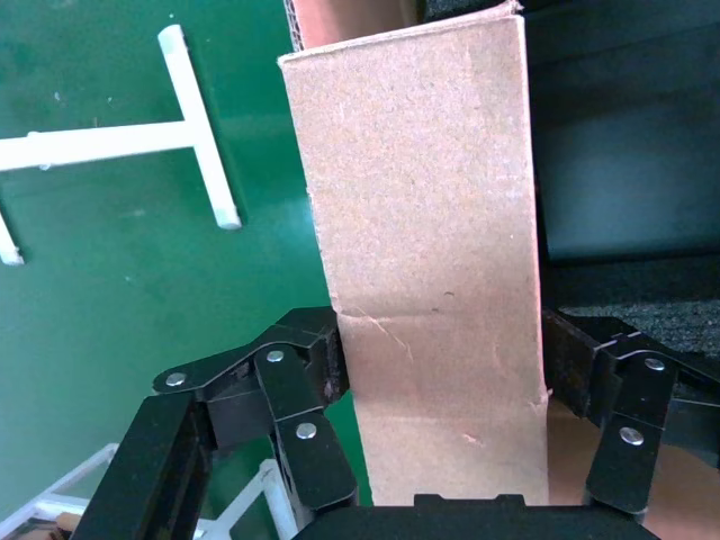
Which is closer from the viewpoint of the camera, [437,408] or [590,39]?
[437,408]

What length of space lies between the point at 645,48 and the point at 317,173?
33.7cm

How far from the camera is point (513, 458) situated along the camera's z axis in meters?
0.14

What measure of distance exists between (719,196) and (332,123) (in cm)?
37.4

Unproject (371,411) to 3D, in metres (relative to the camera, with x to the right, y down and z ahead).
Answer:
(0.004, 0.042, 0.145)

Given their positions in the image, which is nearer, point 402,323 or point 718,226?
point 402,323

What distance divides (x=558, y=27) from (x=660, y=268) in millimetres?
205

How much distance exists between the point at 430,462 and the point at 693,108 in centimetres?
35.0

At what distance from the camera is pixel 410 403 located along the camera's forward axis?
0.14 meters

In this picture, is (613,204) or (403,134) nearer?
(403,134)

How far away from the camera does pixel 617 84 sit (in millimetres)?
358

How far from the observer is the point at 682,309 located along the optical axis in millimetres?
312

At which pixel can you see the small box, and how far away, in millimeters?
(431, 259), 124 millimeters

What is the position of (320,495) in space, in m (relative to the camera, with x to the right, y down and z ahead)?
(-0.006, 0.037, 0.080)

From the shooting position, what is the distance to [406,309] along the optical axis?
131 mm

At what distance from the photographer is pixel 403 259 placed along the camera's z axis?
0.416ft

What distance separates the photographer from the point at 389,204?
0.12m

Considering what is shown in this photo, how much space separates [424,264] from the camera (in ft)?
0.41
